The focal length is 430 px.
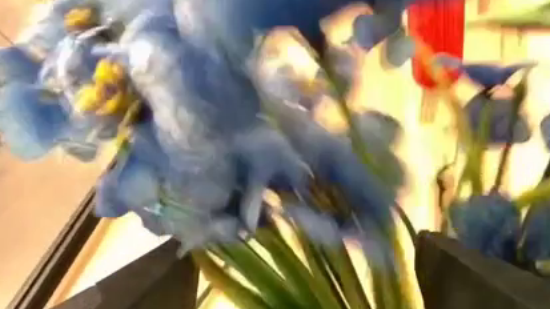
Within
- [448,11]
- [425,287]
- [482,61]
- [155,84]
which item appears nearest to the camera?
[155,84]

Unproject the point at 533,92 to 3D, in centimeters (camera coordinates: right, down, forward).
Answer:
(24.9, -5.9, 41.9)

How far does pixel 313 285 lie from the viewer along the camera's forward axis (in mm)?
102

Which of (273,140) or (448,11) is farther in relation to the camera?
(448,11)

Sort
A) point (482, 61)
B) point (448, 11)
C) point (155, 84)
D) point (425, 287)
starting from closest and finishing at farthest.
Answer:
point (155, 84), point (425, 287), point (448, 11), point (482, 61)

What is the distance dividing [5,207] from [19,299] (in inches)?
72.32

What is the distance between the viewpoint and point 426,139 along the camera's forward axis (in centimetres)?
41.9

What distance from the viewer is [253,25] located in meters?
0.077

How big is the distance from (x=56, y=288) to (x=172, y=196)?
16.62 inches

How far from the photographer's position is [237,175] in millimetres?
85

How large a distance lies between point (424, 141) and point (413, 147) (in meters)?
0.012

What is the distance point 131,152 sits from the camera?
0.081 metres

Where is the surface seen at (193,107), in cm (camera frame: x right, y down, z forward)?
(-1.5, -0.8, 7.8)

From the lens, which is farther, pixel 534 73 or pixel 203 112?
pixel 534 73

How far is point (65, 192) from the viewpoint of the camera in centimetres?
190.7

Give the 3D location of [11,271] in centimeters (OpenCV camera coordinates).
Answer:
(-105.9, 46.8, 168.7)

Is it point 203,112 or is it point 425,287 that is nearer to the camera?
point 203,112

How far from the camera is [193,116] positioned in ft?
0.255

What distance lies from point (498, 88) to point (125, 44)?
0.422 feet

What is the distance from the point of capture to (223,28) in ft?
0.250

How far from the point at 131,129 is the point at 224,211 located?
0.94 inches

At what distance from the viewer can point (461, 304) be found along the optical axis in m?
0.084

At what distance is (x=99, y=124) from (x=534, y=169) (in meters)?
0.371
